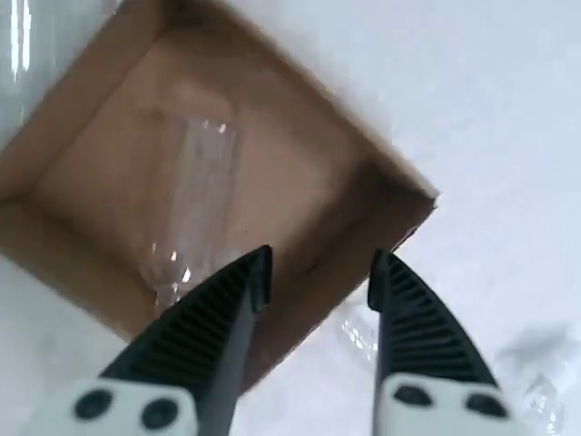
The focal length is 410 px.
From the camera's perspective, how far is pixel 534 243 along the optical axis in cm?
26.4

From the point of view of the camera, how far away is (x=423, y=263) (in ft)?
0.842

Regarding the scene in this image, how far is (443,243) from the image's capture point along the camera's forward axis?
257 mm

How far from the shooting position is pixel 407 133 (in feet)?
0.831

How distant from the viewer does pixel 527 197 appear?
0.263 metres

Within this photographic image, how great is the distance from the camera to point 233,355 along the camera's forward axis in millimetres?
105

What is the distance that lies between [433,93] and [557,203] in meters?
0.108

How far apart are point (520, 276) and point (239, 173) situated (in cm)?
19.0

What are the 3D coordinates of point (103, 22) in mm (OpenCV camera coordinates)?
(-112, -112, 236)

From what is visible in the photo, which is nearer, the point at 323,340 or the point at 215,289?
the point at 215,289

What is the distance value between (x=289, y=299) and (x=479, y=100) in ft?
0.566

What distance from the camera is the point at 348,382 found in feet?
0.846

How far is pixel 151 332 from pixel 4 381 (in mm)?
210

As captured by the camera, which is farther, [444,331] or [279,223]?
[279,223]

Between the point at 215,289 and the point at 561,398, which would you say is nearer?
the point at 215,289

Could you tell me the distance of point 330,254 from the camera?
245 millimetres

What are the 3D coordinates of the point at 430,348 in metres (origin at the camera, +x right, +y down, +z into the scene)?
(0.029, 0.029, 0.090)
